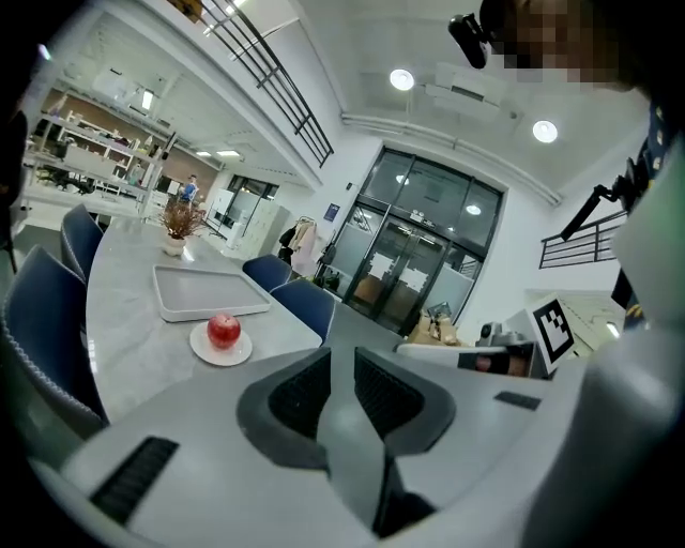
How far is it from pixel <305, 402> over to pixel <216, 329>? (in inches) The straight-line distance between pixel <305, 402> and pixel <216, 329> is 8.1 in.
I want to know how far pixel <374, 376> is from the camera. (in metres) From where the picture was taken, pixel <374, 376> is about 0.081 m away.
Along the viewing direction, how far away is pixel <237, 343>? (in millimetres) In camera coordinates, pixel <237, 343> has a depth of 228 mm.
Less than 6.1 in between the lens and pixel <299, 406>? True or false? true
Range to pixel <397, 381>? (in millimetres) The distance between the lens and pixel <397, 381> is 61 mm.
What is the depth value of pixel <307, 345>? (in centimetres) The distance between the lens and pixel <307, 345> is 33.3 cm.
